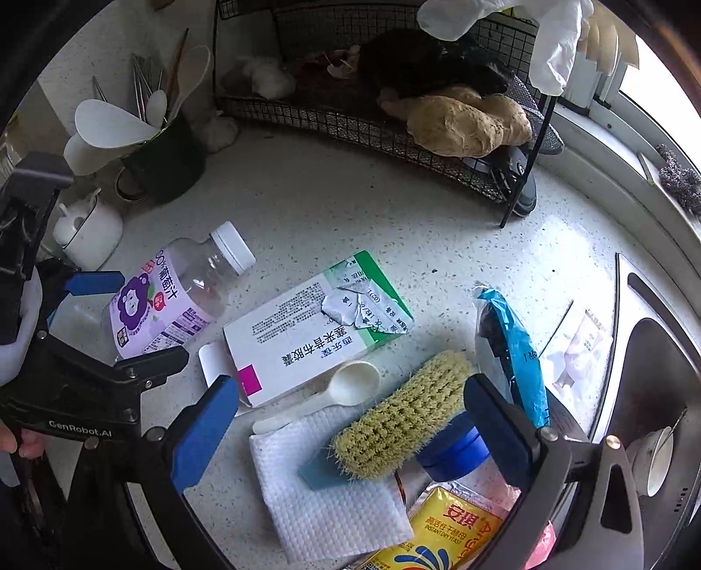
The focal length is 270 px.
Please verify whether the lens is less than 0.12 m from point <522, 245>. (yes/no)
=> no
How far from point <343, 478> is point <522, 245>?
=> 0.210 m
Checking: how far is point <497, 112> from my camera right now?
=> 0.125 m
